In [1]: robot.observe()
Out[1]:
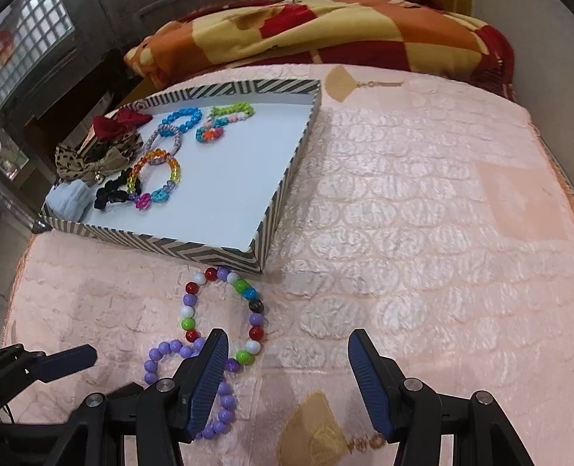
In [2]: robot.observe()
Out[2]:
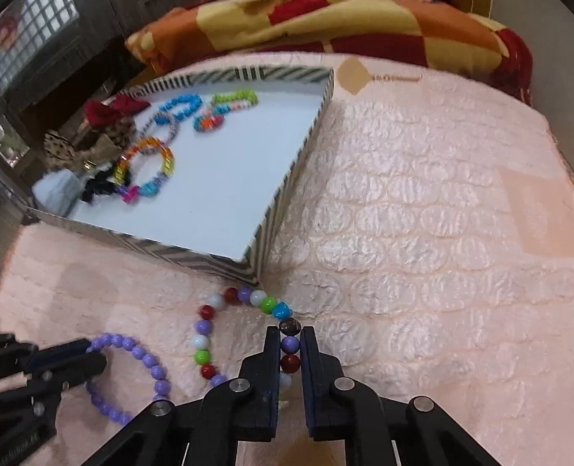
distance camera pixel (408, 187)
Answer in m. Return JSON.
{"answer_m": 0.177}
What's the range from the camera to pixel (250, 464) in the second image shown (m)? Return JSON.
{"answer_m": 0.093}
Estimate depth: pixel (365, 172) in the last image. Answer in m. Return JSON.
{"answer_m": 0.188}
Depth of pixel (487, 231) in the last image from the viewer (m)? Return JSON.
{"answer_m": 0.153}
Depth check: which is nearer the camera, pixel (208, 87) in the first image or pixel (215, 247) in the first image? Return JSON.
{"answer": "pixel (215, 247) in the first image"}
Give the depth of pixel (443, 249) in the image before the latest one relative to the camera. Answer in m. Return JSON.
{"answer_m": 0.169}
